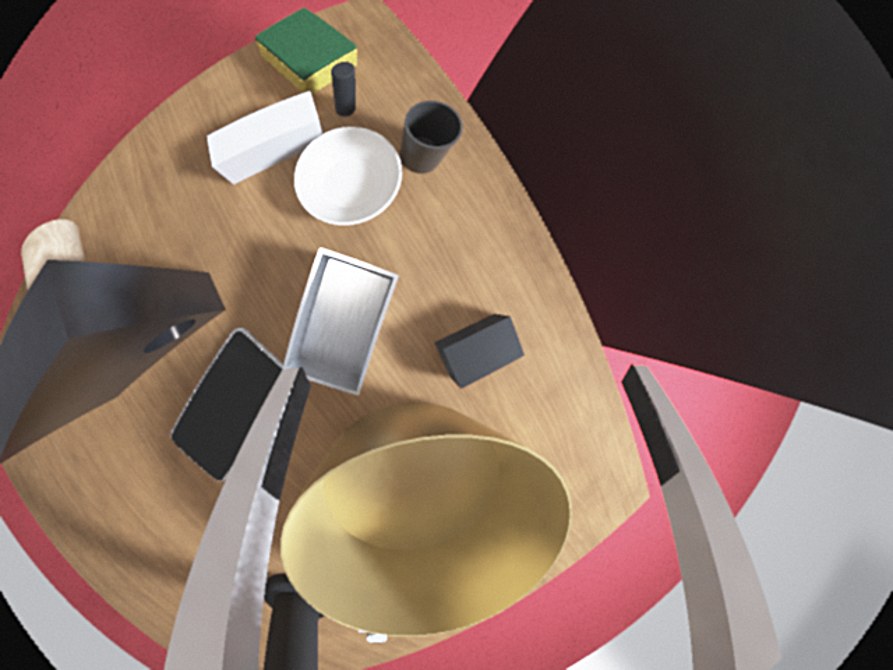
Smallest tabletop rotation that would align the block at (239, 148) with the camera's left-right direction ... 20 deg
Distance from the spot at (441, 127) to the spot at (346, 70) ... 94 millimetres
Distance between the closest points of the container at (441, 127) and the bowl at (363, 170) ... 6 millimetres
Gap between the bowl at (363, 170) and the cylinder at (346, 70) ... 27 millimetres
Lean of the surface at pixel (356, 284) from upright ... 90 deg
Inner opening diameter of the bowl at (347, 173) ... 84 millimetres
